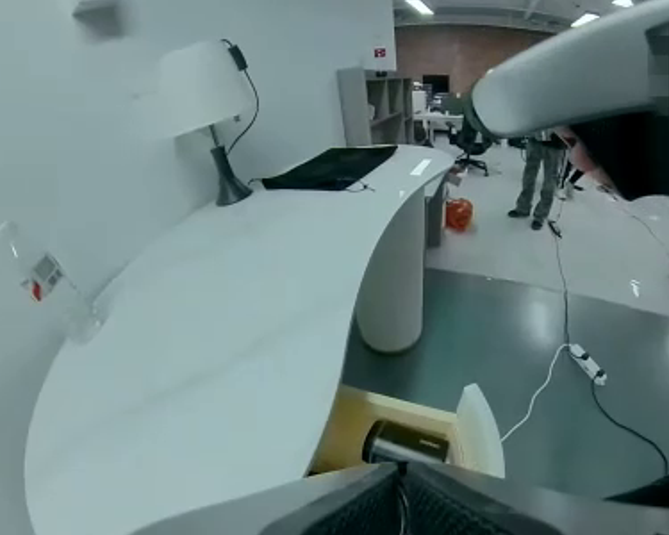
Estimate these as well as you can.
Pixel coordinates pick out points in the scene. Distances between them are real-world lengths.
1. Measure the straight-line distance from the spot at pixel (427,157) to the spot at pixel (593,125).
Approximately 71.2 cm.
2. What depth would a depth sensor at the camera report for the spot at pixel (557,353)?
Approximately 85.3 cm.
3. I want to know how far the spot at pixel (523,475) is from the spot at pixel (545,325).
Approximately 71.6 cm.
4. closer one? the spot at pixel (593,125) / the spot at pixel (587,378)
The spot at pixel (593,125).
5. i need the depth for the spot at pixel (509,355)
Approximately 91.4 cm.
6. What's the distance to the spot at pixel (523,475) from the camera position?
Approximately 54.8 cm.
